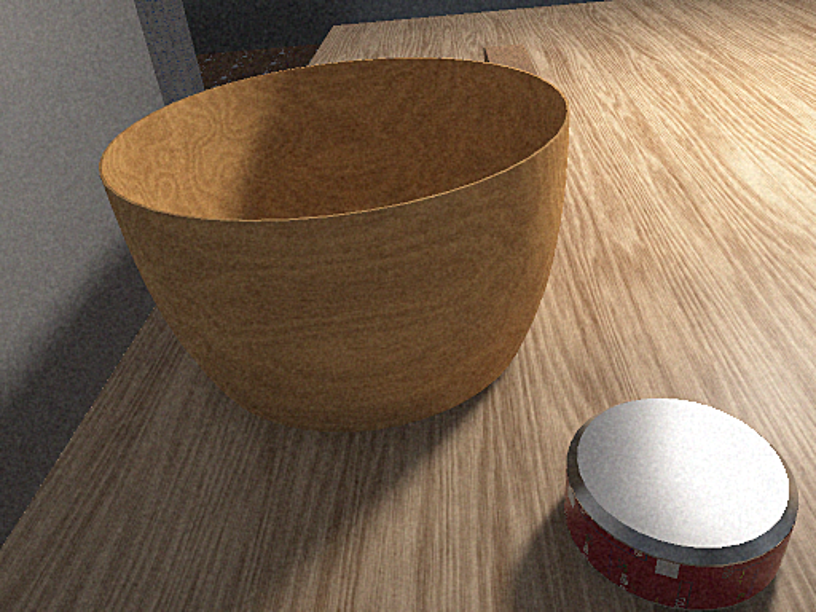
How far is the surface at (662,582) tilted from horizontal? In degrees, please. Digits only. 90
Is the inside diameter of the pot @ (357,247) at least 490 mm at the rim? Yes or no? No.
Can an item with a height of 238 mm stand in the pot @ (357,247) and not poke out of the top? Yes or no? No.
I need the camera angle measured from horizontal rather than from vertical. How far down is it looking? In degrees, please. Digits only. 33
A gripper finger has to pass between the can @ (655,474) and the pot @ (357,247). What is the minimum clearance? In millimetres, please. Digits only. 60
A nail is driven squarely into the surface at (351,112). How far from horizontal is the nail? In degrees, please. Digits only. 2
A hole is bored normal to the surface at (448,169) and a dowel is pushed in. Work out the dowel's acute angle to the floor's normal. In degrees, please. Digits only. 80
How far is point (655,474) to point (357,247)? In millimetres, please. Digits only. 145
